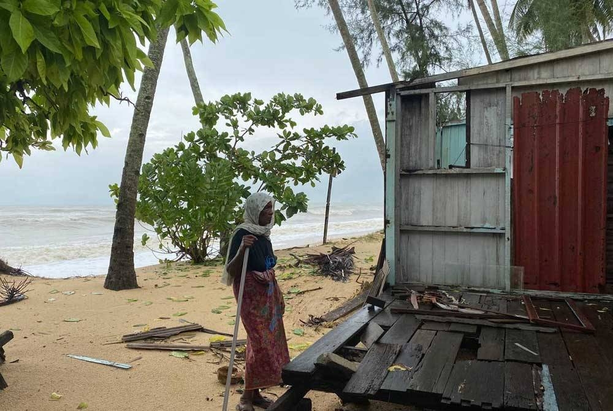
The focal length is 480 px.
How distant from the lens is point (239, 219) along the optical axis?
11.6 metres

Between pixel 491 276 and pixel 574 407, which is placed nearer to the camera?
pixel 574 407

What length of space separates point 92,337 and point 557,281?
6037 mm

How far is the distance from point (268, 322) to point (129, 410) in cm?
148

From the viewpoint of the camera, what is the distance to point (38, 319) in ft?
24.0

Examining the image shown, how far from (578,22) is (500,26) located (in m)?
2.86

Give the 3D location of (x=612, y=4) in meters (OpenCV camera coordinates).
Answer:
(11.53, -7.58, 18.30)

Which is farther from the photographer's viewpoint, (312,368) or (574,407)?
(312,368)

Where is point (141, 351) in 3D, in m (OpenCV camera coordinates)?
(-1.99, 1.76, 5.85)

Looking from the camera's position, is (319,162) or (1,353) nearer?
(1,353)

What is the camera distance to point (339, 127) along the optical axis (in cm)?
1194

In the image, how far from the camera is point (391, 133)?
6.48m

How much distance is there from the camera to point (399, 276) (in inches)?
260

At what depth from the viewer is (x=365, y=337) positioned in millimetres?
4398

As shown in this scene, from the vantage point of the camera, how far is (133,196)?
9484 millimetres

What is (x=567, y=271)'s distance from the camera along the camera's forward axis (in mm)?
5910

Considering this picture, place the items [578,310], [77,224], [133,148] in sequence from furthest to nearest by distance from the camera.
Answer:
1. [77,224]
2. [133,148]
3. [578,310]

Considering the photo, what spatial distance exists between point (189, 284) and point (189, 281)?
1.25 ft

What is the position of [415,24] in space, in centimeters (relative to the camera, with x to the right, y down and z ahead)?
(412, -680, 1825)

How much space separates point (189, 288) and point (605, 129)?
7.46 meters

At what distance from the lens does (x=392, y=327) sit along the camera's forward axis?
4523 millimetres

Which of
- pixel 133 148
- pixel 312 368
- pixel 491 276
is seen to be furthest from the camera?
pixel 133 148

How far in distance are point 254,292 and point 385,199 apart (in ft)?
9.92
